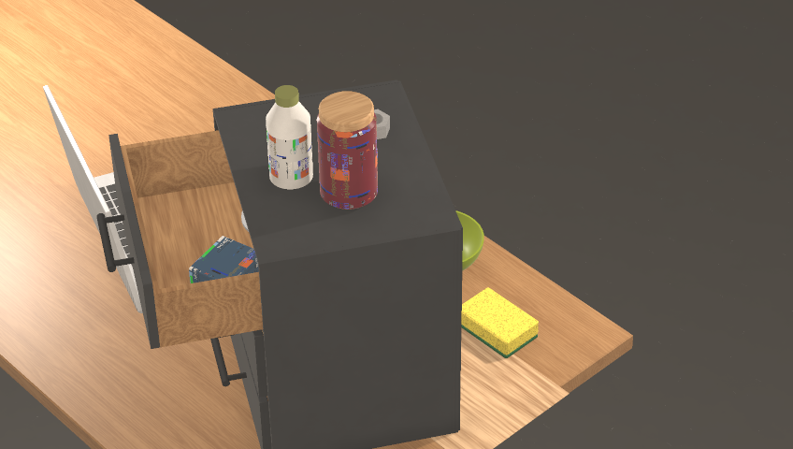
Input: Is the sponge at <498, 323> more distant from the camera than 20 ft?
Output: no
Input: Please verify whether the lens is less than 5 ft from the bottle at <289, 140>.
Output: no
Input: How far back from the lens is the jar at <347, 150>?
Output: 8.1 ft
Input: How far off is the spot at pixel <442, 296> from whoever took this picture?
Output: 8.5 ft
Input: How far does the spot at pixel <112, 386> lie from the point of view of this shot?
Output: 9.3 ft
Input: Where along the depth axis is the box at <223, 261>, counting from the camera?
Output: 8.6 ft
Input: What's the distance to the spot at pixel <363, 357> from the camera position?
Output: 8.6 ft
